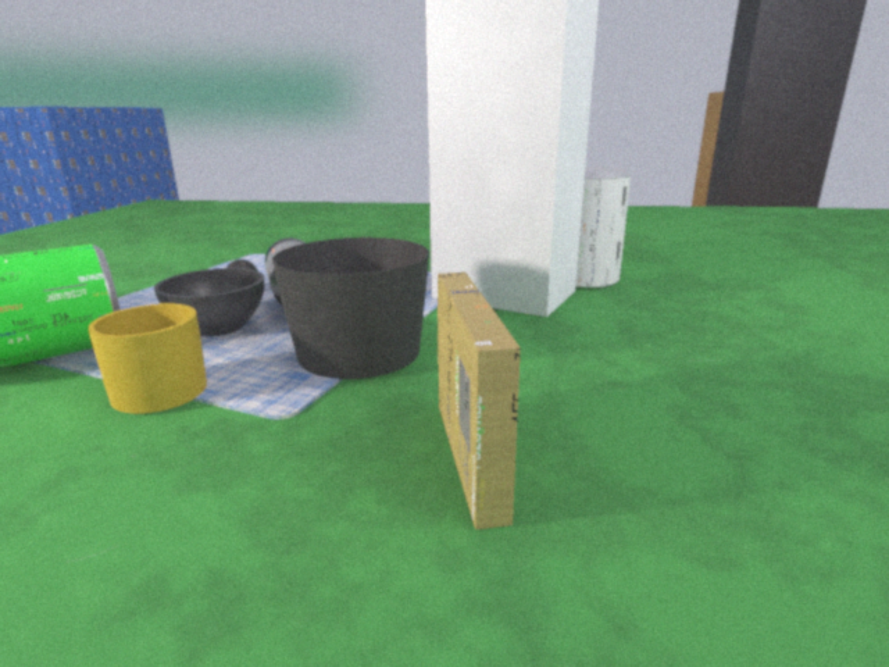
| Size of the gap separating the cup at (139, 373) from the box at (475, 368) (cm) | 14.7 centimetres |
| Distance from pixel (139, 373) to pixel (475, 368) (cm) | 21.1 centimetres |
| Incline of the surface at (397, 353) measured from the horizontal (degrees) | 83 degrees |
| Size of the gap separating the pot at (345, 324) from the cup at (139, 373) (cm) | 5.2 centimetres |
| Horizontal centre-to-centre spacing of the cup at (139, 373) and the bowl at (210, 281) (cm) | 10.9 centimetres |
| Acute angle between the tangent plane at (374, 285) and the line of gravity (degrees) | 5 degrees |
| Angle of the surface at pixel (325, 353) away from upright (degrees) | 7 degrees |
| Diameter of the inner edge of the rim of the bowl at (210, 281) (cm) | 7.4 centimetres |
